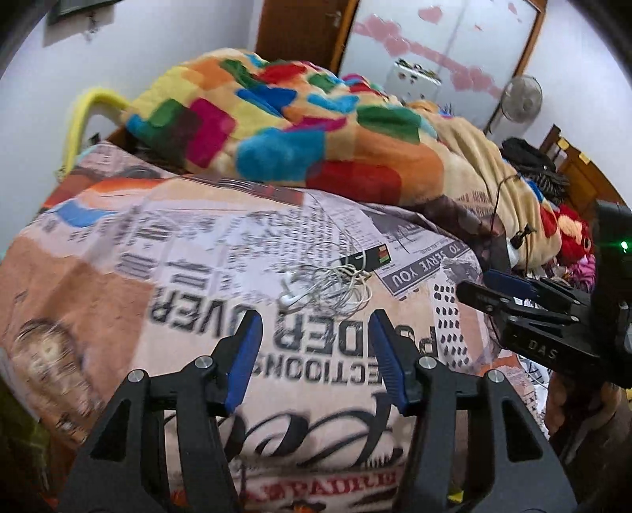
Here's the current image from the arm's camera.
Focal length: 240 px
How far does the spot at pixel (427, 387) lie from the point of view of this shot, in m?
0.062 m
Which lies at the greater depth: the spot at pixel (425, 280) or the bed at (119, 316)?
the spot at pixel (425, 280)
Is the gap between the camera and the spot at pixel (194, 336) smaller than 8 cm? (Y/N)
N
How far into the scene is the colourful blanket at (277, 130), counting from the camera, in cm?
43.8 cm
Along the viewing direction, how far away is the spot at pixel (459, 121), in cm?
54.0 cm
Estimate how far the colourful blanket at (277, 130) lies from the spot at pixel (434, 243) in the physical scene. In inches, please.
14.3 in
